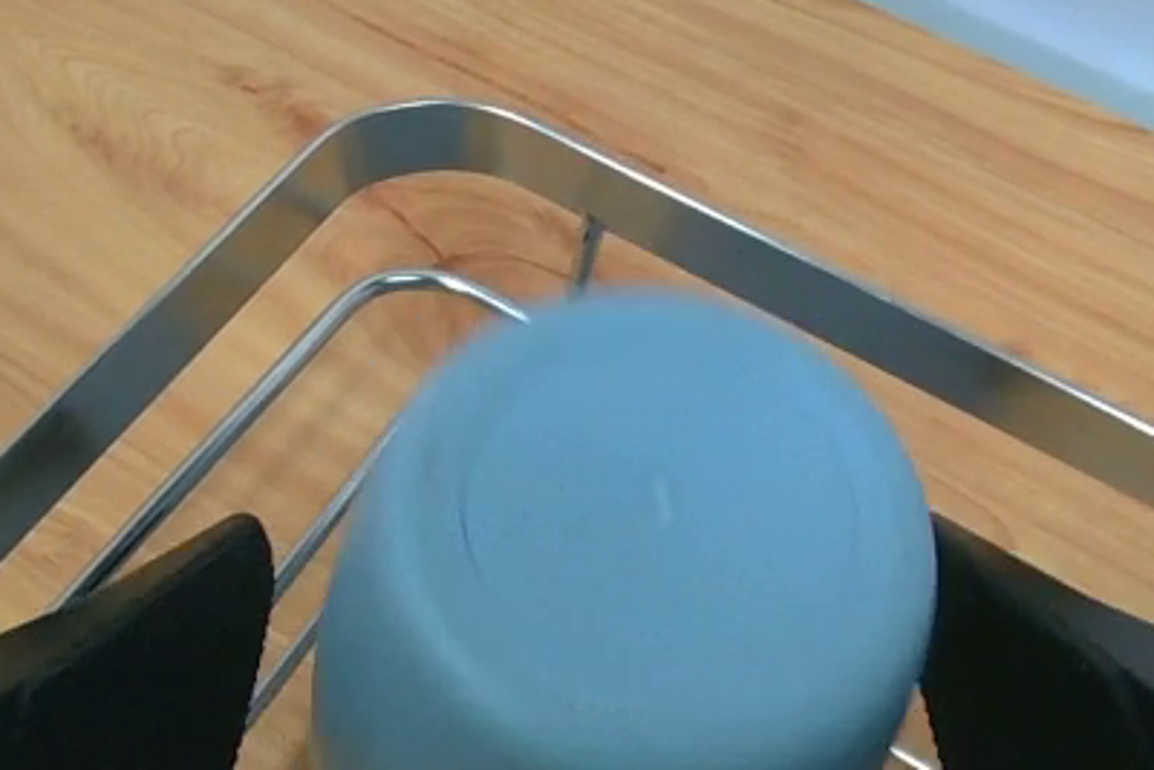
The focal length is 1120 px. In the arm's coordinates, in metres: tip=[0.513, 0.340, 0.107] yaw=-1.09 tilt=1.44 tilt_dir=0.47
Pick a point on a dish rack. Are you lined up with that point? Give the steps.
Dish rack: at (1068, 410)
Going straight down, the gripper lands at: (585, 559)
Offset right in the image ≈ 0.058 m
Offset up in the image ≈ 0.010 m
Image right, in the arm's axes = (cos(yaw), sin(yaw)) = (cos(-1.09), sin(-1.09)) = (0.462, -0.887)
Image up, in the arm's axes = (-sin(yaw), cos(yaw)) = (0.887, 0.462)
Move = offset right × image right + offset up × image up = 0.058 × (0.462, -0.887) + 0.010 × (0.887, 0.462) = (0.036, -0.047) m
New position = tip + move = (0.513, 0.340) + (0.036, -0.047) = (0.549, 0.293) m
Distance to move = √(0.036² + (-0.047)²) = 0.059 m
Lined up (within 0.02 m)? 0.059 ≥ 0.02, so no
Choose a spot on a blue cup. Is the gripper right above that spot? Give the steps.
Blue cup: at (621, 705)
Going straight down, the gripper lands at: (585, 559)
Offset right in the image ≈ 0.000 m
Offset up in the image ≈ -0.035 m
Image right, in the arm's axes = (cos(yaw), sin(yaw)) = (cos(-1.09), sin(-1.09)) = (0.462, -0.887)
Image up, in the arm's axes = (-sin(yaw), cos(yaw)) = (0.887, 0.462)
Move = offset right × image right + offset up × image up = 0.000 × (0.462, -0.887) + (-0.035) × (0.887, 0.462) = (-0.031, -0.016) m
New position = tip + move = (0.513, 0.340) + (-0.031, -0.016) = (0.482, 0.324) m
Distance to move = √((-0.031)² + (-0.016)²) = 0.035 m
Lined up (within 0.02 m)? 0.035 ≥ 0.02, so no
